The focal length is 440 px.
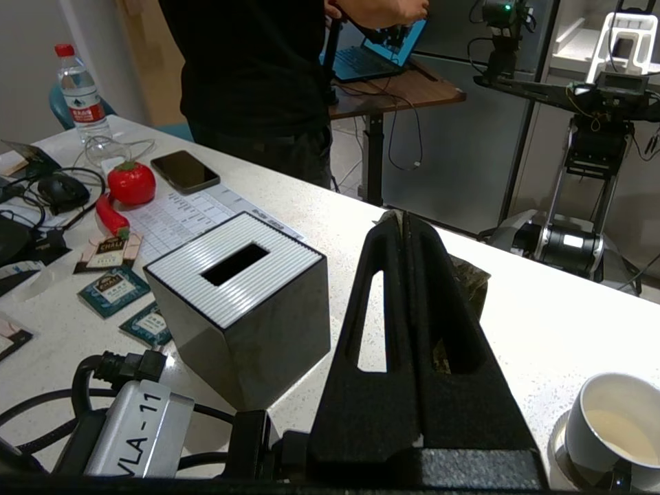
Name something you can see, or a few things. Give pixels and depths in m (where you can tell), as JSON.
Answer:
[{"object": "black cube tissue box", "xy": [240, 306], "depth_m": 0.414}, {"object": "phone", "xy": [185, 171], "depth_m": 0.936}, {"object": "water bottle", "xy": [80, 92]}]

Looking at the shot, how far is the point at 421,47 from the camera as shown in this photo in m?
1.633

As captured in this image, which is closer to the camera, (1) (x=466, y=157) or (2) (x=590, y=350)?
(2) (x=590, y=350)

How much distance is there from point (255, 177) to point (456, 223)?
1294 mm

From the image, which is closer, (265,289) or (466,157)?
(265,289)

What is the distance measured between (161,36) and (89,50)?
541 mm

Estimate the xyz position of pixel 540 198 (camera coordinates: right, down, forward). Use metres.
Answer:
(0.842, -0.196, 1.712)

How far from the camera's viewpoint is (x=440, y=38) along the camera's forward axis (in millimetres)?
1562

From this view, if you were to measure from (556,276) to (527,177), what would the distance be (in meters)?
1.199

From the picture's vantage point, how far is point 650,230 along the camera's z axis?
5.157ft

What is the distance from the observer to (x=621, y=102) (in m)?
1.088

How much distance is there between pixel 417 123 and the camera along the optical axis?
1800 mm

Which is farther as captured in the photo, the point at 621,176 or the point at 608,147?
the point at 621,176

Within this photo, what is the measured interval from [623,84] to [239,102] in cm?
96.8

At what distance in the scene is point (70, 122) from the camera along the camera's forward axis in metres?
1.465

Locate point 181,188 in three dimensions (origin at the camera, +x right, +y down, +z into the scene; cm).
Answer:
(-29.4, -11.5, 88.5)

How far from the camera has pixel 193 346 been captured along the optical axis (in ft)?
1.601

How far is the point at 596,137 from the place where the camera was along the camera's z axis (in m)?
1.199
